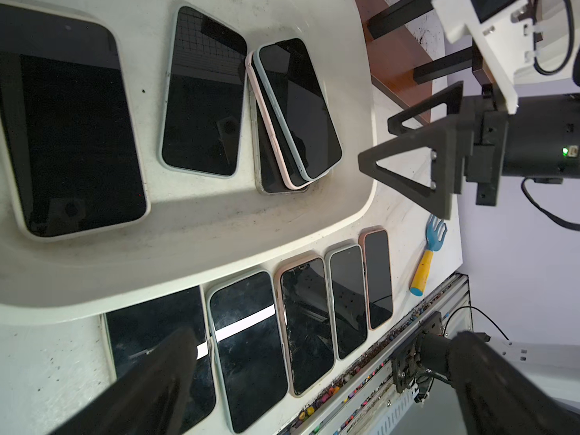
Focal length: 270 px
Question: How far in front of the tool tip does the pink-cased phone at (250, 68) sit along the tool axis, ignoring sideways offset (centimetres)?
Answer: 24.9 centimetres

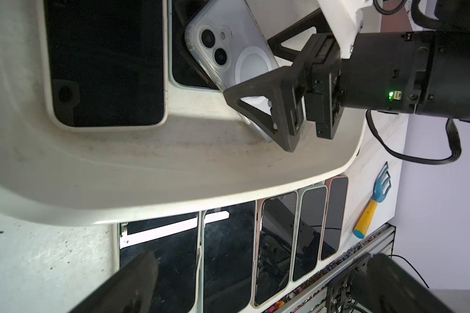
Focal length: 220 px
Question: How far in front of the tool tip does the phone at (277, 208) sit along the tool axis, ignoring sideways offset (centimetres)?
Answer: 17.7 centimetres

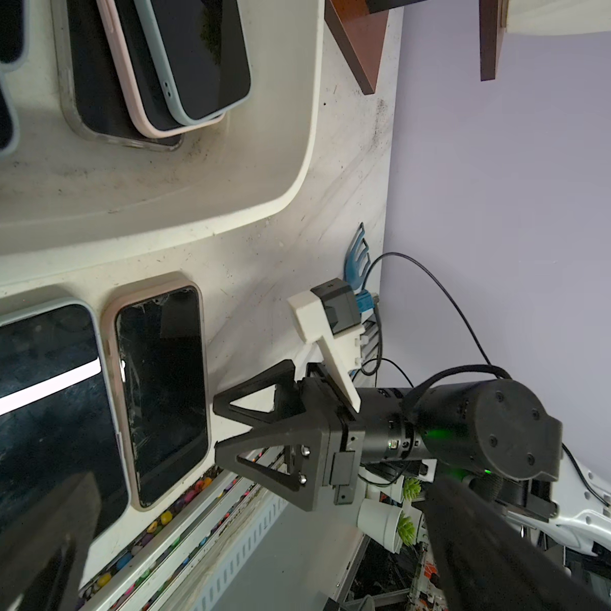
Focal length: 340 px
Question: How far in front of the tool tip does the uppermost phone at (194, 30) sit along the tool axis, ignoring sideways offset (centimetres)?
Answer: 17.4 centimetres

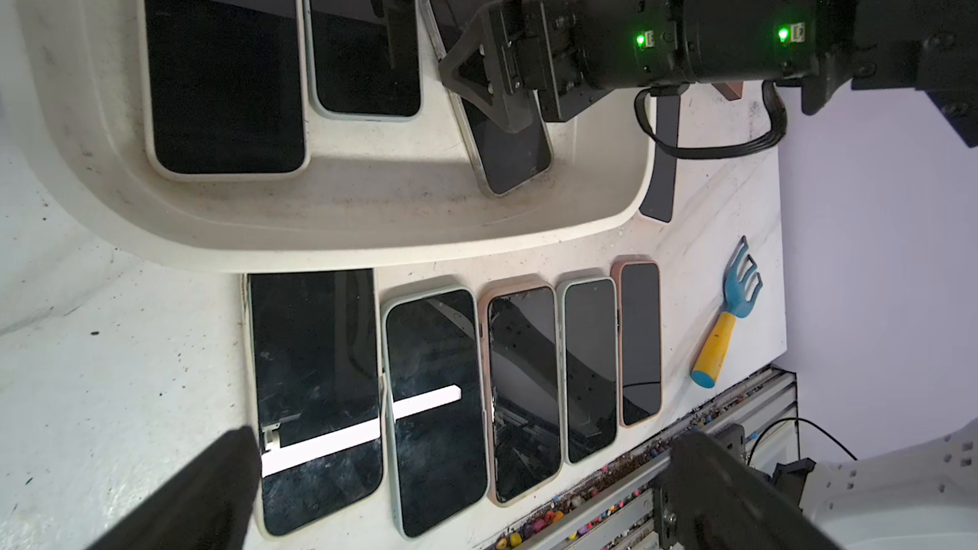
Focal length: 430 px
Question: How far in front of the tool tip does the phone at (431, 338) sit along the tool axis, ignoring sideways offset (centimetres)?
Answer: 16.3 centimetres

